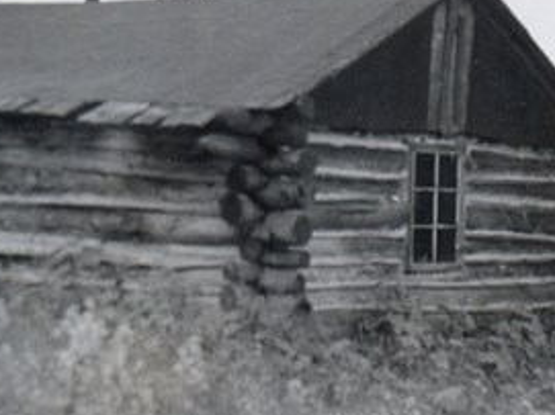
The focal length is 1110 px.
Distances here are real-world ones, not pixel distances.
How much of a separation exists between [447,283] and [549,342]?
5.01ft

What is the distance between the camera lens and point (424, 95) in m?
11.3

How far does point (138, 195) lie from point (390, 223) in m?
2.59

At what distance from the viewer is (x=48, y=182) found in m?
10.3

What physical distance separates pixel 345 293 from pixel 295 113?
205 centimetres

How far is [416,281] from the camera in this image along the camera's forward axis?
11.5 m

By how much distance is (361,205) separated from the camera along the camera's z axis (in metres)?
10.8

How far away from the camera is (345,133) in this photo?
10546 mm

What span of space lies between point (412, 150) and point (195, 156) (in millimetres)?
2701

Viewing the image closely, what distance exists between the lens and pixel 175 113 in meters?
9.12

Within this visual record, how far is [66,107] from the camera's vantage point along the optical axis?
966 cm

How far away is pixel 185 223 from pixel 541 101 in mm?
5291

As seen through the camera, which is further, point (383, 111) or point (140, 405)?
point (383, 111)

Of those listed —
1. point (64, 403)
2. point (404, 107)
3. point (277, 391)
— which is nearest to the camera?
point (64, 403)

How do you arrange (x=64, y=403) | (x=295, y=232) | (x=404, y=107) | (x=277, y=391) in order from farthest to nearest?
(x=404, y=107) > (x=295, y=232) > (x=277, y=391) > (x=64, y=403)

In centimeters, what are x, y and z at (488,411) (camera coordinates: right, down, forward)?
(148, 145, 820)

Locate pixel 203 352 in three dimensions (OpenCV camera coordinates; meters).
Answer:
(-0.54, 1.05, 8.06)

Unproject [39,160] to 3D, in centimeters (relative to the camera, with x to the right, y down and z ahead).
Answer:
(-225, -44, 1034)

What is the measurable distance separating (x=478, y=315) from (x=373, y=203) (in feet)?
7.38

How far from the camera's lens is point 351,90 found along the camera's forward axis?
1048cm

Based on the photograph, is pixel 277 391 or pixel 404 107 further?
pixel 404 107

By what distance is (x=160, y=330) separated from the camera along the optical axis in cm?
808

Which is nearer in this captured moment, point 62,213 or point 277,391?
point 277,391
